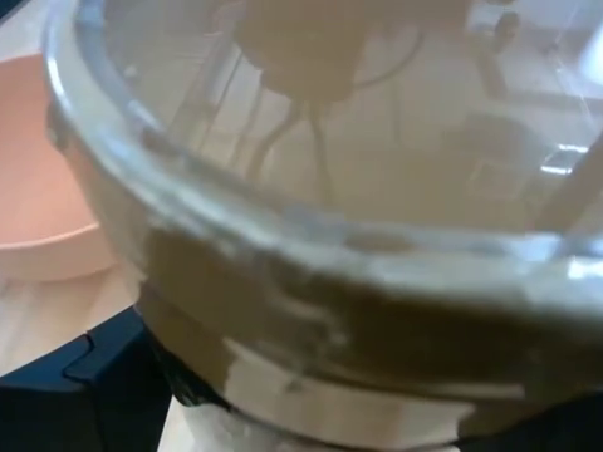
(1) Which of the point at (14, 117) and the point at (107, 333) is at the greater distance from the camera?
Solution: point at (14, 117)
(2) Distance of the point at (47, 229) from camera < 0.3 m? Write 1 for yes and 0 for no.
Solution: 1
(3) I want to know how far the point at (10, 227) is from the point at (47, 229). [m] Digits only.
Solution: 0.019
